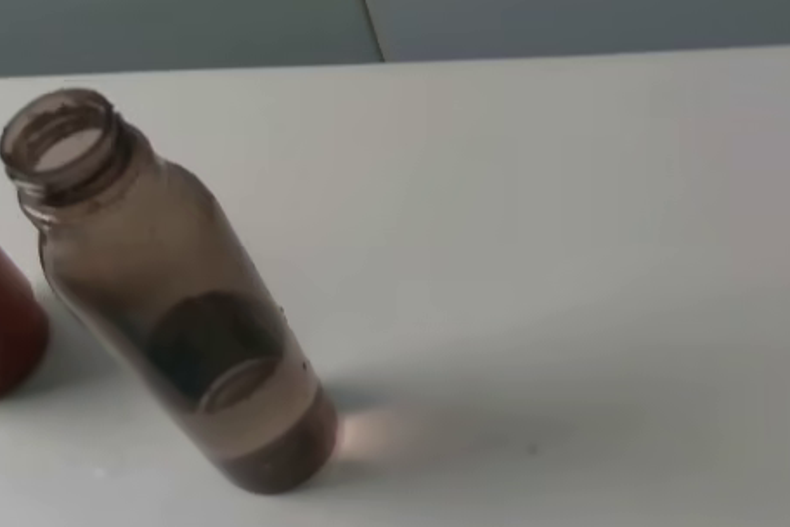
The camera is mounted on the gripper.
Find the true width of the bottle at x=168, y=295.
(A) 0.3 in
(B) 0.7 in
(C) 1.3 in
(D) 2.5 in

(D)

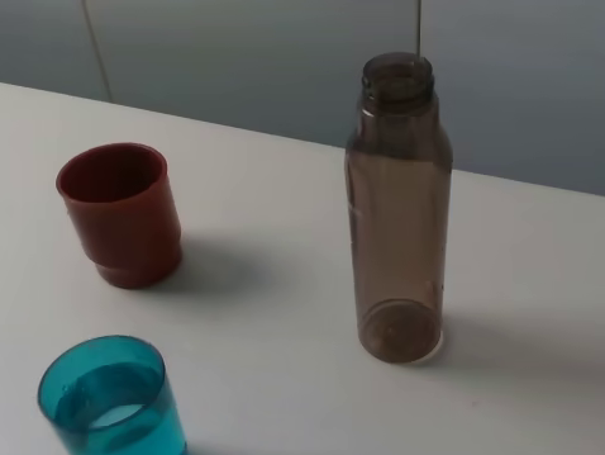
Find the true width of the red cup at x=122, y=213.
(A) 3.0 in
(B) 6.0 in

(A)

